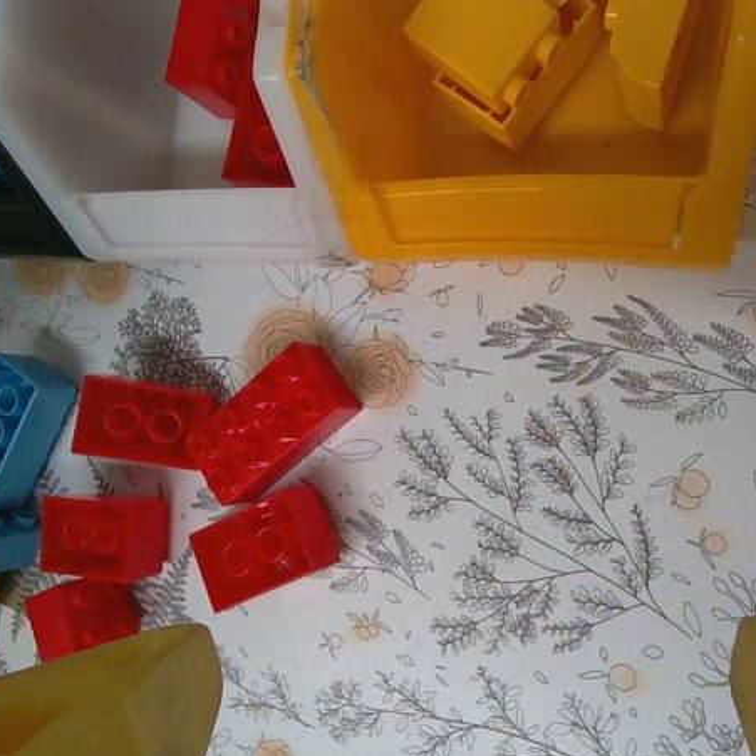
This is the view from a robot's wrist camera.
> Taking min over x of the image's centre point and the white bin at pixel x=146, y=223, which would be picked, the centre or the object?
(A) the centre
(B) the object
B
> To get the orange bin at pixel x=530, y=217 out of the picture by the shortest sideways route, do I slide it right or left?
(A) left
(B) right
B
> If this photo were printed on thin paper, held up to a light and viewed from the back, on which side would the orange bin at pixel x=530, y=217 be: left or right?
(A) right
(B) left
B
> Would a gripper starting at the left edge of the image have less or more risk of hitting the white bin at pixel x=146, y=223 than one at the right edge?
(A) less
(B) more
B
